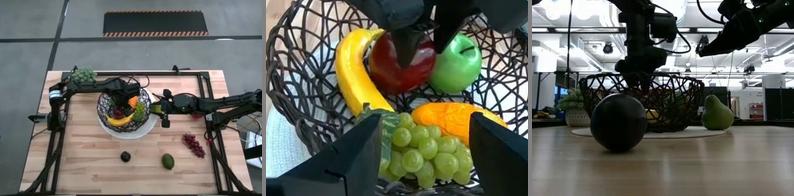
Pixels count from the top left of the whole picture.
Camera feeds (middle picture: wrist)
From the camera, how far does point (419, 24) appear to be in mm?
202

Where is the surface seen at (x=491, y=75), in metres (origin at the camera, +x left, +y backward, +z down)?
(-0.150, -0.392, -0.036)

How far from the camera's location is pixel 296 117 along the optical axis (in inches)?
7.82

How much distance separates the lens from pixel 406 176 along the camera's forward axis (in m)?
0.22

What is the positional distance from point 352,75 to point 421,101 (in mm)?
107

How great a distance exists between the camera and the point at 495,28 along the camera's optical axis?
188mm

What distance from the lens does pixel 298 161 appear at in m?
0.27

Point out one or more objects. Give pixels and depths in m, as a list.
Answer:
- banana [351,62]: 0.297 m

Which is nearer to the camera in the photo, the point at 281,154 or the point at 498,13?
the point at 498,13

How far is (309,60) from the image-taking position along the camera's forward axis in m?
0.31

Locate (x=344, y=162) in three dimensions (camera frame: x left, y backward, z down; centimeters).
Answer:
(1.4, -6.7, 1.7)

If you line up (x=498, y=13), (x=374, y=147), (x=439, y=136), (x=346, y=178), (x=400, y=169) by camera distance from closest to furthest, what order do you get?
(x=346, y=178) → (x=374, y=147) → (x=498, y=13) → (x=400, y=169) → (x=439, y=136)

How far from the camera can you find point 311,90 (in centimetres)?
30.5

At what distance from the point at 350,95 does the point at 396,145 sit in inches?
3.67

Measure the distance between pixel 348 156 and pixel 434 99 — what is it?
0.955ft

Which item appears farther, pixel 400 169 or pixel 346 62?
pixel 346 62

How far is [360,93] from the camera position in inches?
10.92

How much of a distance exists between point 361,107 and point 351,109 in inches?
0.76
